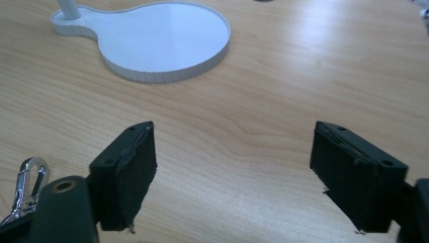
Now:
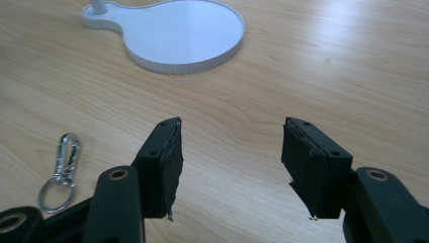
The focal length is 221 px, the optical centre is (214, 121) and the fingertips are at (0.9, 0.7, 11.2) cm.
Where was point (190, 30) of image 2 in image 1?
[173, 35]
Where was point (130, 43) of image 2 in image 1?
[105, 49]
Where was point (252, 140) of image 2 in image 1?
[246, 153]
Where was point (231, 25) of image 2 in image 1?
[216, 29]
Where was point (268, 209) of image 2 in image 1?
[269, 233]
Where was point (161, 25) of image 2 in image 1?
[140, 30]
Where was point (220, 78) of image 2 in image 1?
[207, 86]
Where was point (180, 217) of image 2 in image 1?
out of view
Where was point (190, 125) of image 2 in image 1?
[176, 139]
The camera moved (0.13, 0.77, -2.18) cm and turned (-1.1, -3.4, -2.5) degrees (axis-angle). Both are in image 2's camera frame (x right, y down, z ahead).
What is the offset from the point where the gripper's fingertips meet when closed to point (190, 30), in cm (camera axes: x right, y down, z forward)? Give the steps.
In image 1: (173, 35)
Lens distortion: small
Without the rotation = (173, 35) rotated by (1.1, 3.4, 2.5) degrees = (190, 29)
Disparity in y = 29 - 30 = -1 px, too small to triangulate
Estimated depth ≈ 30.6 cm
Right of the camera = (x - centre x) · depth / focal length = (190 - 214) · 30.6 / 221 = -3.3 cm
Down from the camera = (y - centre y) · depth / focal length = (30 - 121) · 30.6 / 221 = -12.6 cm
From the fingertips = (right, down, depth) - fingertips = (-3.3, -12.6, 30.6) - (0.9, 0.7, 11.2) = (-4.2, -13.3, 19.4) cm
Between the fingers? no
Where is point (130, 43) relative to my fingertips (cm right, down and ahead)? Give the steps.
In image 1: (105, 49)
Lens distortion: small
Without the rotation = (105, 49) rotated by (1.1, 3.4, 2.5) degrees = (123, 42)
Disparity in x = 123 - 130 = -7 px, too small to triangulate
Estimated depth ≈ 29.1 cm
Right of the camera ≈ -11.2 cm
Down from the camera ≈ -10.4 cm
From the fingertips = (right, down, depth) - fingertips = (-11.2, -10.4, 29.1) - (0.9, 0.7, 11.2) = (-12.1, -11.1, 17.9) cm
Between the fingers? no
